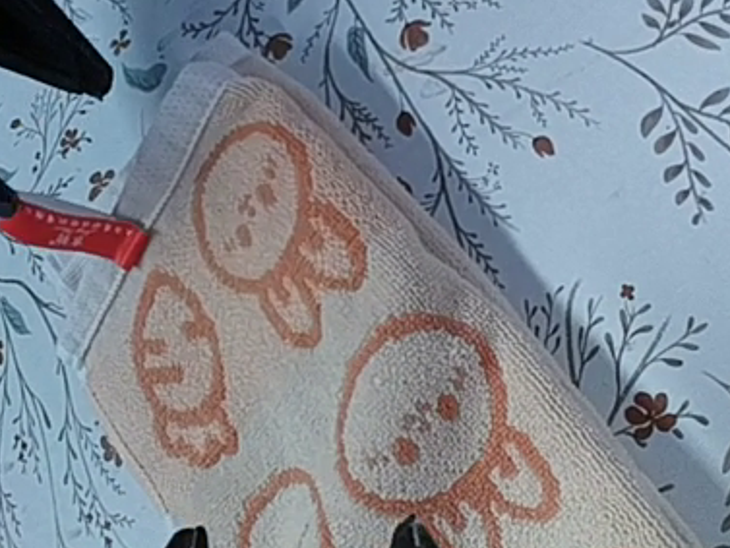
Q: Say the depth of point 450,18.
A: 202 mm
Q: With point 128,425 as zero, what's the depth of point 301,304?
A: -30 mm
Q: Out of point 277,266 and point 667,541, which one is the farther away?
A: Point 277,266
